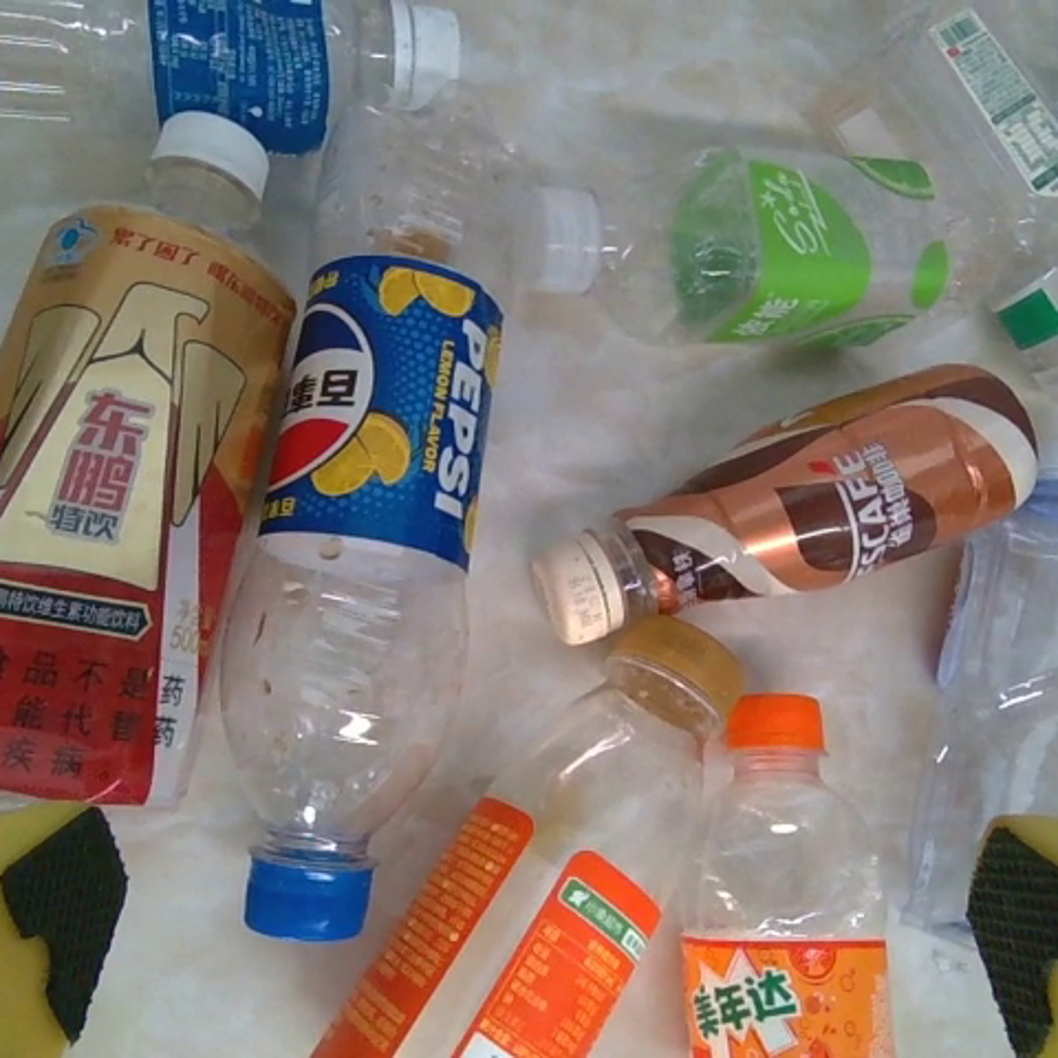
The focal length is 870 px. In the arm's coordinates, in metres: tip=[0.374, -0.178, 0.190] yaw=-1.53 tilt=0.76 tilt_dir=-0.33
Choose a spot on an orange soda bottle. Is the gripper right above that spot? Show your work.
Orange soda bottle: at (783, 992)
Spot straight below the gripper: (363, 793)
Error right in the picture ≈ 0.112 m
Error up in the picture ≈ -0.052 m
Picture right, in the arm's axes = (cos(yaw), sin(yaw)) = (cos(-1.53), sin(-1.53)) = (0.041, -0.999)
Picture up, in the arm's axes = (-sin(yaw), cos(yaw)) = (0.999, 0.041)
Move = error right * picture right + error up * picture up = 0.112 * (0.041, -0.999) + (-0.052) * (0.999, 0.041) = (-0.047, -0.114) m
Goal = tip + move = (0.374, -0.178) + (-0.047, -0.114) = (0.327, -0.292) m
Length of the move = sqrt((-0.047)^2 + (-0.114)^2) = 0.123 m
Lined up (within 0.02 m)? 0.123 >= 0.02, so no
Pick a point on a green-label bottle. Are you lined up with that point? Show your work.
Green-label bottle: at (783, 254)
Spot straight below the gripper: (363, 793)
Error right in the picture ≈ 0.117 m
Error up in the picture ≈ 0.161 m
Picture right, in the arm's axes = (cos(yaw), sin(yaw)) = (cos(-1.53), sin(-1.53)) = (0.041, -0.999)
Picture up, in the arm's axes = (-sin(yaw), cos(yaw)) = (0.999, 0.041)
Move = error right * picture right + error up * picture up = 0.117 * (0.041, -0.999) + 0.161 * (0.999, 0.041) = (0.166, -0.110) m
Goal = tip + move = (0.374, -0.178) + (0.166, -0.110) = (0.540, -0.288) m
Length of the move = sqrt(0.166^2 + (-0.110)^2) = 0.199 m
Lined up (within 0.02 m)? 0.199 >= 0.02, so no
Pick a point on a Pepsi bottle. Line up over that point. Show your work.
Pepsi bottle: at (375, 441)
Spot straight below the gripper: (363, 793)
Error right in the picture ≈ -0.005 m
Error up in the picture ≈ 0.085 m
Picture right, in the arm's axes = (cos(yaw), sin(yaw)) = (cos(-1.53), sin(-1.53)) = (0.041, -0.999)
Picture up, in the arm's axes = (-sin(yaw), cos(yaw)) = (0.999, 0.041)
Move = error right * picture right + error up * picture up = -0.005 * (0.041, -0.999) + 0.085 * (0.999, 0.041) = (0.085, 0.008) m
Goal = tip + move = (0.374, -0.178) + (0.085, 0.008) = (0.459, -0.170) m
Length of the move = sqrt(0.085^2 + 0.008^2) = 0.085 m
Lined up to begin with (within 0.02 m)? 0.085 >= 0.02, so no
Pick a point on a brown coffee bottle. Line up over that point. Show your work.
Brown coffee bottle: at (849, 497)
Spot straight below the gripper: (363, 793)
Error right in the picture ≈ 0.137 m
Error up in the picture ≈ 0.085 m
Picture right, in the arm's axes = (cos(yaw), sin(yaw)) = (cos(-1.53), sin(-1.53)) = (0.041, -0.999)
Picture up, in the arm's axes = (-sin(yaw), cos(yaw)) = (0.999, 0.041)
Move = error right * picture right + error up * picture up = 0.137 * (0.041, -0.999) + 0.085 * (0.999, 0.041) = (0.091, -0.133) m
Goal = tip + move = (0.374, -0.178) + (0.091, -0.133) = (0.465, -0.311) m
Length of the move = sqrt(0.091^2 + (-0.133)^2) = 0.161 m
Lined up to begin with (within 0.02 m)? 0.161 >= 0.02, so no
